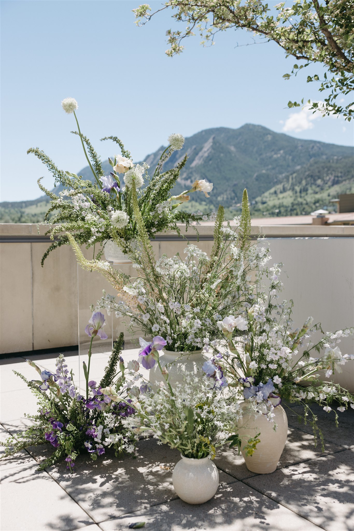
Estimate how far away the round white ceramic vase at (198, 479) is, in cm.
194.8
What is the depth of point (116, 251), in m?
2.996
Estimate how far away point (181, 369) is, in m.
2.490
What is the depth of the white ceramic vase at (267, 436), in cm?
220.9
